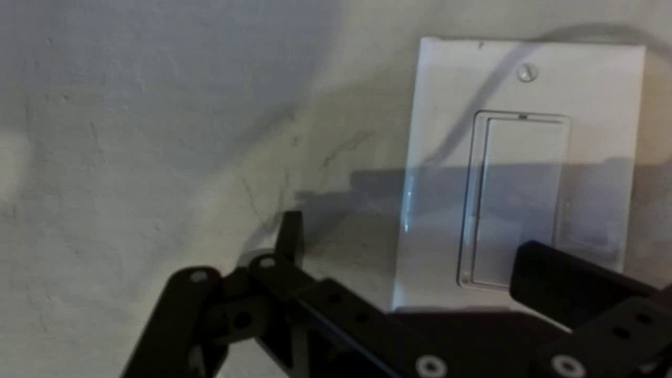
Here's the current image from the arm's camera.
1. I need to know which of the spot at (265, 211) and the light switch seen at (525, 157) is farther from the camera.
the spot at (265, 211)
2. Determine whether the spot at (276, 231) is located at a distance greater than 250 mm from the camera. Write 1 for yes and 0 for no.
0
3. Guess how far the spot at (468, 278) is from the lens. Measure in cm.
14.6 cm
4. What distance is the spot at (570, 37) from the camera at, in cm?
14.8 cm
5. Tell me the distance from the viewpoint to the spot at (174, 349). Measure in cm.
8.1 cm
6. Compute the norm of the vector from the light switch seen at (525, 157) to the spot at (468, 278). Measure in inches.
2.0 in
